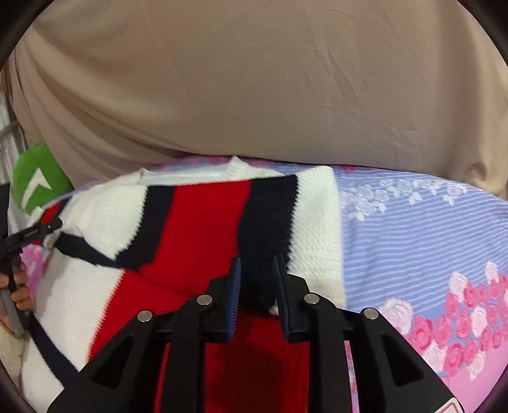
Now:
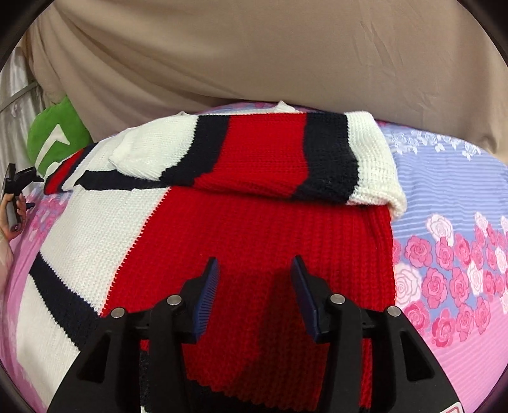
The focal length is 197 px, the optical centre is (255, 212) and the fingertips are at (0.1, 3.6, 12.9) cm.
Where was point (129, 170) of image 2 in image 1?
[92, 242]
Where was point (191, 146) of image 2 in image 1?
[140, 226]
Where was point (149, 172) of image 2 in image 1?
[106, 251]
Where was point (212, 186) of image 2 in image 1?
[153, 280]
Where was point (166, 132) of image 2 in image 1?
[120, 204]
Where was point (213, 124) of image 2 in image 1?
[159, 197]
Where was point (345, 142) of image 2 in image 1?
[289, 218]
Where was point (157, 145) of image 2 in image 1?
[113, 219]
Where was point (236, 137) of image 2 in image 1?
[179, 216]
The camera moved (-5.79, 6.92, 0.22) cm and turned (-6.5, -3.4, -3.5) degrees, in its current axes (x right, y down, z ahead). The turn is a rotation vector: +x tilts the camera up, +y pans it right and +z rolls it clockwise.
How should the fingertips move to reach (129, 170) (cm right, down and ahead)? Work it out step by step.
Match in image 1: (92, 242)
Lens distortion: too large to triangulate
Estimated depth ≈ 24.1 cm
Right of the camera ≈ -18.5 cm
Down from the camera ≈ -6.3 cm
Offset = (right, down, depth) − fingertips = (-18.5, -6.3, 24.1) − (0.1, 3.6, 12.9) = (-18.6, -9.9, 11.2) cm
Between the fingers? no
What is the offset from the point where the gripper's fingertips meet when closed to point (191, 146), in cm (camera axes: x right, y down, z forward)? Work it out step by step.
Match in image 1: (140, 226)
Lens distortion: too large to triangulate
Estimated depth ≈ 23.9 cm
Right of the camera ≈ -8.3 cm
Down from the camera ≈ -8.7 cm
Offset = (right, down, depth) − fingertips = (-8.3, -8.7, 23.9) − (0.1, 3.6, 12.9) = (-8.4, -12.3, 11.0) cm
Between the fingers? no
